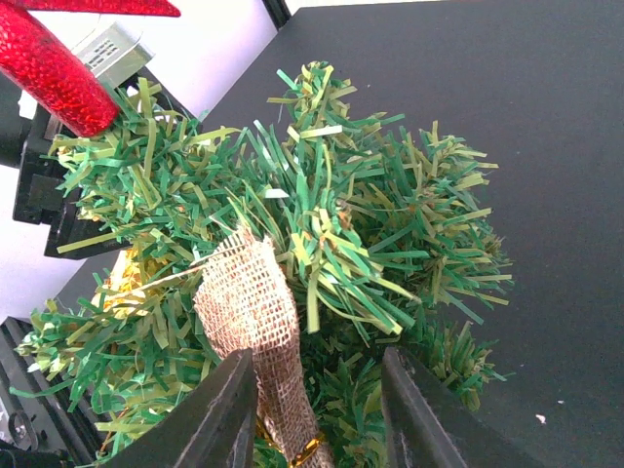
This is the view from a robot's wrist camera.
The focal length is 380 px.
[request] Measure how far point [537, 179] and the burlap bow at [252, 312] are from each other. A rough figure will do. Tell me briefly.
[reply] The estimated distance from the burlap bow at [252, 312] to point [537, 179] is 35 centimetres.
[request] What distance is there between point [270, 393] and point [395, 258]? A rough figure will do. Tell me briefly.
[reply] The straight-line distance between point [270, 393] and point [395, 258] is 5 centimetres.
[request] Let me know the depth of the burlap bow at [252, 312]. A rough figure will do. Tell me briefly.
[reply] Seen from the camera, the burlap bow at [252, 312] lies at a depth of 9 centimetres.
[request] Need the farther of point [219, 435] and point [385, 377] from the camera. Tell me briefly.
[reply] Comparing point [219, 435] with point [385, 377], the object at greater depth is point [385, 377].
